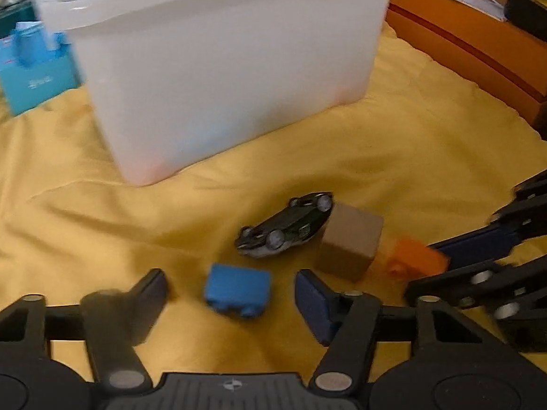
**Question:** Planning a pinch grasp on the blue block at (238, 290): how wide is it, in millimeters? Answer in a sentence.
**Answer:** The estimated width of the blue block at (238, 290) is 33mm.

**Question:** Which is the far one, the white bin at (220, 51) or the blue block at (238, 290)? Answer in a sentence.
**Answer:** In this photo, of the white bin at (220, 51) and the blue block at (238, 290), the more distant one is the white bin.

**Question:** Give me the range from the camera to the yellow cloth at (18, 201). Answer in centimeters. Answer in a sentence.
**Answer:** The estimated depth of the yellow cloth at (18, 201) from the camera is 23.0cm.

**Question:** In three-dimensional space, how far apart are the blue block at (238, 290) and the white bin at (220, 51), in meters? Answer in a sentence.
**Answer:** The white bin at (220, 51) lies at a distance from the blue block at (238, 290) of about 0.136m.

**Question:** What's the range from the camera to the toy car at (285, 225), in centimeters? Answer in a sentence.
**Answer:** Relative to the camera, the toy car at (285, 225) sits at a depth of 19.4cm.

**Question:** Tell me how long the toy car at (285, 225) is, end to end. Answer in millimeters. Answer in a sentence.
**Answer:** The actual length of the toy car at (285, 225) is close to 62mm.

